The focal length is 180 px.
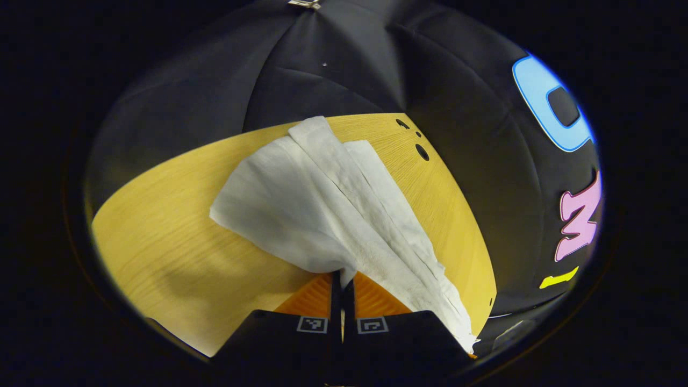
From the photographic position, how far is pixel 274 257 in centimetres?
11.9

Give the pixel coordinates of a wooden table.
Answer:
[172, 252]

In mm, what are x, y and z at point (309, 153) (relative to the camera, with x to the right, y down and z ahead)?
(-34, -49, 165)

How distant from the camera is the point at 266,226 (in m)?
0.119

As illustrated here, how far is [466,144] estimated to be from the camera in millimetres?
376

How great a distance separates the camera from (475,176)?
403 millimetres

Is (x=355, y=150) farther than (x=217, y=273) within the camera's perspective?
Yes

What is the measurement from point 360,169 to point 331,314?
0.179 metres

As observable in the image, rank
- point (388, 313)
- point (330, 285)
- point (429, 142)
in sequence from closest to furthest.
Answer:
1. point (388, 313)
2. point (330, 285)
3. point (429, 142)

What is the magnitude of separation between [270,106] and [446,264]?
24.14 inches

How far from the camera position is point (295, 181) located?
14.4 centimetres

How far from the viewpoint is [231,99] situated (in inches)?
11.99

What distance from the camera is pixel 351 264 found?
12.5 cm

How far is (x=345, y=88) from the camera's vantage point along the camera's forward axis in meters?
0.419

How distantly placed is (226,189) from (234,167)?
0.027 metres

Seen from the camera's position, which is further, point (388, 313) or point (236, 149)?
point (236, 149)

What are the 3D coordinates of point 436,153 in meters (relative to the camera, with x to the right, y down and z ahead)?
(0.285, -0.152, 0.460)

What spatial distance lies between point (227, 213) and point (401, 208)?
0.200m
